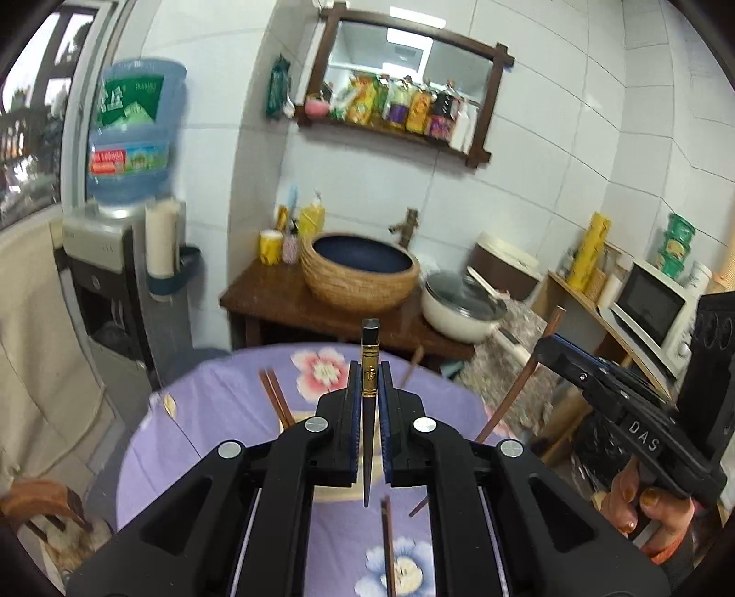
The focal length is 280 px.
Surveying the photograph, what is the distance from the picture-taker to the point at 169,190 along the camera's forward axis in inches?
25.76

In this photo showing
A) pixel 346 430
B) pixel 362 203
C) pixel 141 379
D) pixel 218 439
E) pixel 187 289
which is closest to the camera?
pixel 346 430

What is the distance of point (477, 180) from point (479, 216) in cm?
15.6

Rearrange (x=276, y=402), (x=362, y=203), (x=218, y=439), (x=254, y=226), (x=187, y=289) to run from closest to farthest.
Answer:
(x=276, y=402), (x=218, y=439), (x=187, y=289), (x=254, y=226), (x=362, y=203)

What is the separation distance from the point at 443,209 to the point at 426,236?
0.136 meters

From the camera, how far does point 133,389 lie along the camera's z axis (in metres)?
0.656

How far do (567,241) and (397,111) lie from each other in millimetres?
977

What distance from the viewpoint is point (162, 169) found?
1.800 ft

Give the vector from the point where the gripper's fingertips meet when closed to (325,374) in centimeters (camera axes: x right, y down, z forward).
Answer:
(-9.0, 13.4, 46.5)

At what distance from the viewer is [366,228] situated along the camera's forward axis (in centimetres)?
112.0

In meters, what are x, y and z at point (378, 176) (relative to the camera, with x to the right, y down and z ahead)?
(0.042, -0.465, 1.022)

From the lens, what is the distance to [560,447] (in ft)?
2.606

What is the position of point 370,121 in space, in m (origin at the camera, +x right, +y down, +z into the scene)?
(0.010, -0.613, 0.852)

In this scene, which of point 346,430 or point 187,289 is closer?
point 346,430

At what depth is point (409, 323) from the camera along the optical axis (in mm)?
871

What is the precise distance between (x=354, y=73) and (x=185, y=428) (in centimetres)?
120.4

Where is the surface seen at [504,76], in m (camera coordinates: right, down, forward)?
(0.555, -0.895, 0.779)

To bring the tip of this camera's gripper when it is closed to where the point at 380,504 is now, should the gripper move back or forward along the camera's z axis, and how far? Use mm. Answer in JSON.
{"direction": "forward", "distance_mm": 233}

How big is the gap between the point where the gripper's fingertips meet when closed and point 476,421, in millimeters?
524

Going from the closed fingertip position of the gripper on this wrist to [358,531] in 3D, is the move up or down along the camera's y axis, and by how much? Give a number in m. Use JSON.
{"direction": "down", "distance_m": 0.314}

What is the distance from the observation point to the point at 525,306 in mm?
942

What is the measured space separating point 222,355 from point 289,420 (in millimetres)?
740

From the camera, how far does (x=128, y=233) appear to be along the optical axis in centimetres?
46.0

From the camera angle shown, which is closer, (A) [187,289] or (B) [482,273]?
(A) [187,289]

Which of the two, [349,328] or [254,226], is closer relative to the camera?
[349,328]

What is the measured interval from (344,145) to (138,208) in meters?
0.755

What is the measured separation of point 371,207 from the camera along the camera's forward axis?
1.081 meters
